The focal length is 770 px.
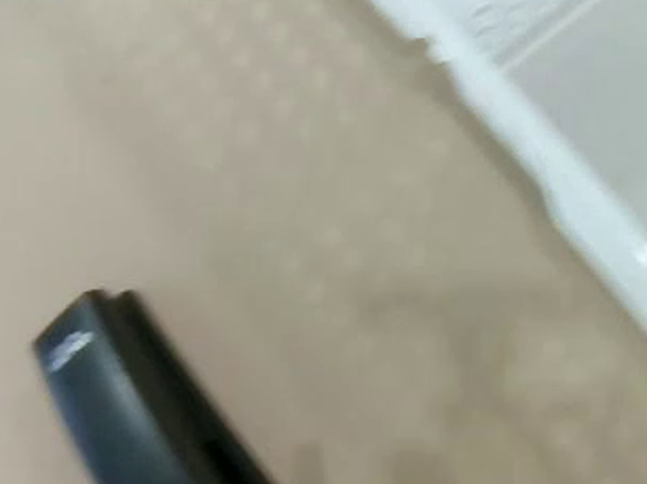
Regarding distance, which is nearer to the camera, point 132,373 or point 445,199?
point 132,373

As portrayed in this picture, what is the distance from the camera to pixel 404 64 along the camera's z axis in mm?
252

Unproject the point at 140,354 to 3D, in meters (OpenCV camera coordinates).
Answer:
(-0.056, 0.033, 0.228)

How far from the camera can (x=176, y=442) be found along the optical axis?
0.682ft

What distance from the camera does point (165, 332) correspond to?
0.256 m

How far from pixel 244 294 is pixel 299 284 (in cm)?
1.9

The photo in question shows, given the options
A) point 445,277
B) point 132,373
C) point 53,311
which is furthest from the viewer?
point 53,311

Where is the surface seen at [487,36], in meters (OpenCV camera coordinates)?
(0.049, -0.063, 0.225)

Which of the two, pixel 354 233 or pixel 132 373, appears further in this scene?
pixel 354 233

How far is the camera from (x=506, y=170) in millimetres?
239

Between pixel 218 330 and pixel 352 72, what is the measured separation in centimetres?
9.7

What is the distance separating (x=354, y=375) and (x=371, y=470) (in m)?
0.031

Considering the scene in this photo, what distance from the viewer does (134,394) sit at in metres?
0.213

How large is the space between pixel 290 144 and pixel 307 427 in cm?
9.3

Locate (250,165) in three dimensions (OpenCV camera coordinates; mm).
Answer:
(-25, -26, 258)

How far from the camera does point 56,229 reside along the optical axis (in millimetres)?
272

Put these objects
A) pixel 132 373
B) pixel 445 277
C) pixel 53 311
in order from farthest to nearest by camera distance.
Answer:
pixel 53 311
pixel 445 277
pixel 132 373

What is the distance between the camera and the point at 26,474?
26.0cm

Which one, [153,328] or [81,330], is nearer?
[81,330]

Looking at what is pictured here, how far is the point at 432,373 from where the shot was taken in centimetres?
23.5

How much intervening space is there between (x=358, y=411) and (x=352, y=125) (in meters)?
0.093

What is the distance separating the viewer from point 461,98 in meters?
0.246

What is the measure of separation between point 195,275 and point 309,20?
9.6 centimetres
